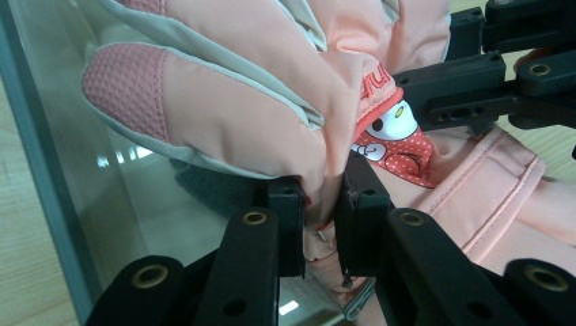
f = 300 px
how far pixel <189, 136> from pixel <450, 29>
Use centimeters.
10.5 cm
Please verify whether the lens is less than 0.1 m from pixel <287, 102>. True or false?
True
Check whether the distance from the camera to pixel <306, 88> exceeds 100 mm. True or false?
False
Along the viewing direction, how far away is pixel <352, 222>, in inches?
2.9 in
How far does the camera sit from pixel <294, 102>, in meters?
0.074 m
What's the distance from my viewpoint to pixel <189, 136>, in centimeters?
7.0 cm
